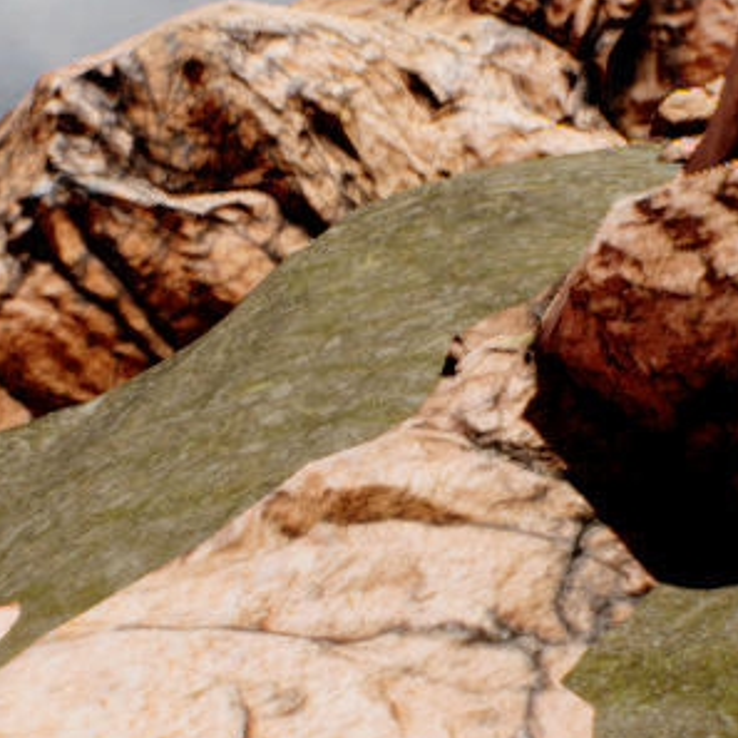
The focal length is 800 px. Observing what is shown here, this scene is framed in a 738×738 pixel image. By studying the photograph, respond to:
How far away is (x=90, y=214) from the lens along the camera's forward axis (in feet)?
118

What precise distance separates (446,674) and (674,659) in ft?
8.60

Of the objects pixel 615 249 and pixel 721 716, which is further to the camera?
pixel 615 249

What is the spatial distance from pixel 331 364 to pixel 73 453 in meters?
12.3

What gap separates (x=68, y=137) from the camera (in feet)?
126

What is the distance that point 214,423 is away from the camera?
21455mm

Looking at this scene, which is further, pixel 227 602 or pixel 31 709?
pixel 227 602

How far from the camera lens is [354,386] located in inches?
770

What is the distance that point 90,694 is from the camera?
9041mm

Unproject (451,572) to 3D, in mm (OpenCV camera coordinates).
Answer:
(1113, 2805, 10494)

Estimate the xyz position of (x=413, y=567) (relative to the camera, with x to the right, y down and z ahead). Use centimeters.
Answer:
(62, 278, 1068)

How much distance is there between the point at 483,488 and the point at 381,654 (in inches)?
123

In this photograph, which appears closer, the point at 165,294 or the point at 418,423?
the point at 418,423

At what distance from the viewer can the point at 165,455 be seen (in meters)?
21.1

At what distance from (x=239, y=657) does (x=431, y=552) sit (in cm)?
299

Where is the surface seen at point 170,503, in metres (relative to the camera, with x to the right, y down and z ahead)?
(-4.32, 2.98, 16.98)

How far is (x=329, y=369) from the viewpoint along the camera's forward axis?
21604 mm

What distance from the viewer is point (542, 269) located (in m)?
23.8

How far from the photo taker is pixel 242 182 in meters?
38.5

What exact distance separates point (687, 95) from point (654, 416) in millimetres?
37582

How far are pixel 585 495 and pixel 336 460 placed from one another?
3799 millimetres

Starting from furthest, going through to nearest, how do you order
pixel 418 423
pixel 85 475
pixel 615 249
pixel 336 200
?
pixel 336 200
pixel 85 475
pixel 418 423
pixel 615 249

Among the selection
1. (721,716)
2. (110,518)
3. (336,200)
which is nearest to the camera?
(721,716)
